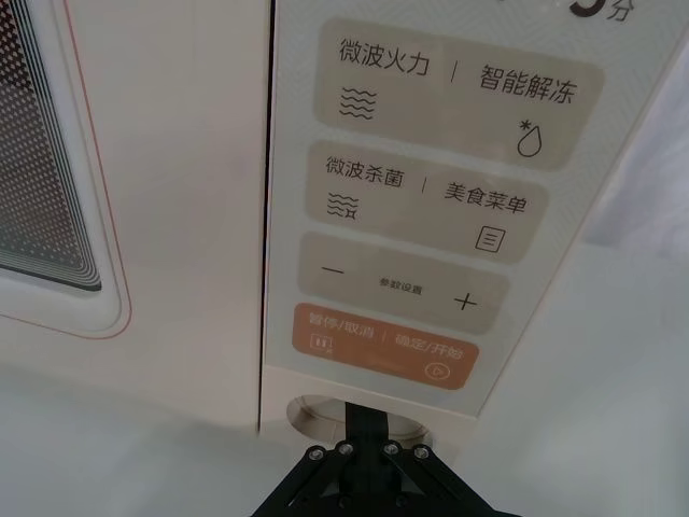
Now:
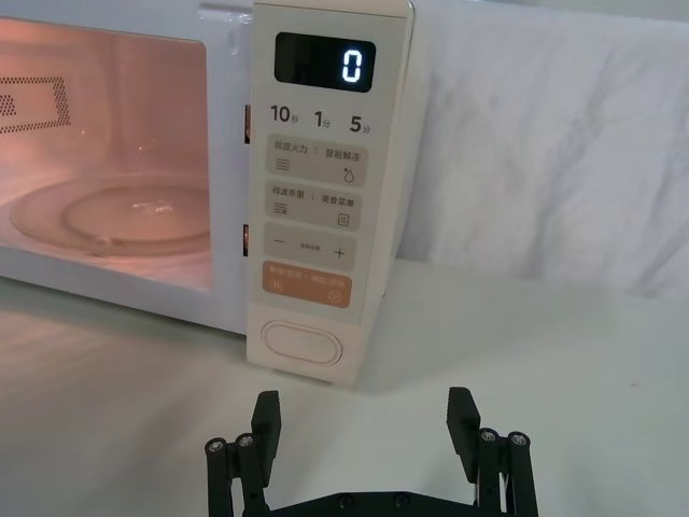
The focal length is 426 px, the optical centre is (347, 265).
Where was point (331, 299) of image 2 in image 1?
[428, 375]
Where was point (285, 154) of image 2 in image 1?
[368, 77]
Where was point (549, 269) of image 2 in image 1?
[631, 232]
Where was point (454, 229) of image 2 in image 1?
hidden
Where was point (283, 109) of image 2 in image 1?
out of view
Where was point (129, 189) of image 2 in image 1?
hidden
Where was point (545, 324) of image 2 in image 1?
[661, 326]
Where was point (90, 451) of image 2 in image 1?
out of view
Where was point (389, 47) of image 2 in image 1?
out of view
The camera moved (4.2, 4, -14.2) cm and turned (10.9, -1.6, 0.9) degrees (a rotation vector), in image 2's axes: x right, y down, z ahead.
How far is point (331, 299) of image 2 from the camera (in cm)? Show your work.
Same point in image 1: (428, 375)
Lens distortion: small
Corrected for the turn = (428, 375) rotated by (-10.9, 1.6, -0.9) degrees = (449, 467)
Parallax in y = 467 - 299 = 168 px
Pixels from centre = 467 - 265 = 202 px
Depth = (focal length * move down - pixels from centre * move ahead) / parallax = (426 * 4 - 202 * (-14.2)) / 168 = (1704 - (-2868.4)) / 168 = 4572.4 / 168 = 27.2 cm
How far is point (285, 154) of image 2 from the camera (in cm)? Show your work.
Same point in image 1: (368, 77)
Lens distortion: small
Corrected for the turn = (368, 77) rotated by (-10.9, 1.6, -0.9) degrees = (376, 167)
Parallax in x = 376 - 285 = 91 px
Pixels from centre = 376 - 347 = 29 px
Depth = (focal length * move right - pixels from centre * move ahead) / parallax = (426 * 4.2 - 29 * (-14.2)) / 91 = (1789.2 - (-411.8)) / 91 = 2201 / 91 = 24.2 cm
